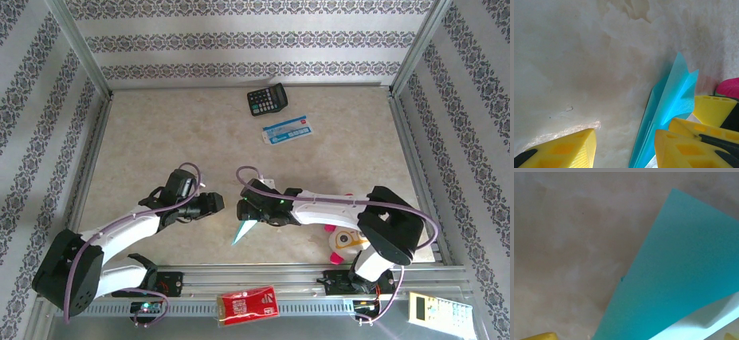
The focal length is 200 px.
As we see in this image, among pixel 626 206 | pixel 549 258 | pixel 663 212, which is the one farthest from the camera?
pixel 549 258

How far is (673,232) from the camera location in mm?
95

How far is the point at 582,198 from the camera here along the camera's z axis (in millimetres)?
137

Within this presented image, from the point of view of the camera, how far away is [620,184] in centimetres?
12.7

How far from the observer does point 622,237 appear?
12.6 centimetres

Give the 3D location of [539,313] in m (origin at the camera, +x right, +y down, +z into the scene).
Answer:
(-0.066, 0.044, 0.149)

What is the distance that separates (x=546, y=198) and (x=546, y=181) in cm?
1.2

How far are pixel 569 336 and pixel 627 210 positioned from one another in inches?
3.84

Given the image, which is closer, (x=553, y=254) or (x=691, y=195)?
(x=691, y=195)

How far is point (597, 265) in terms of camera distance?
5.21 inches

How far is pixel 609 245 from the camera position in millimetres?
130

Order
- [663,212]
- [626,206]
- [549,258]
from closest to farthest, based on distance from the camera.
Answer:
[663,212]
[626,206]
[549,258]

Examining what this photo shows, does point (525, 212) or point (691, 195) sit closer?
point (691, 195)

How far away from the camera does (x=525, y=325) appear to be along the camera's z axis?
0.154 meters

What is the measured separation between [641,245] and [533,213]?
8.7cm

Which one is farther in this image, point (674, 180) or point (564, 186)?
point (564, 186)

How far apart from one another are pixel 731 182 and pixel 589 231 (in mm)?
91

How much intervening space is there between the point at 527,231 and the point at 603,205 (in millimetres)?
65

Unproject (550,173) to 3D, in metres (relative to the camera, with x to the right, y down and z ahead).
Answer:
(-0.054, -0.059, 0.146)

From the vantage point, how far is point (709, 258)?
0.085 metres

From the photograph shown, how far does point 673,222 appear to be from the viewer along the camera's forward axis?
96 millimetres

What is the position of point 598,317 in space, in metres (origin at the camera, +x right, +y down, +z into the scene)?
(-0.019, 0.042, 0.131)

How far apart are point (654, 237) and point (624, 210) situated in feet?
0.119
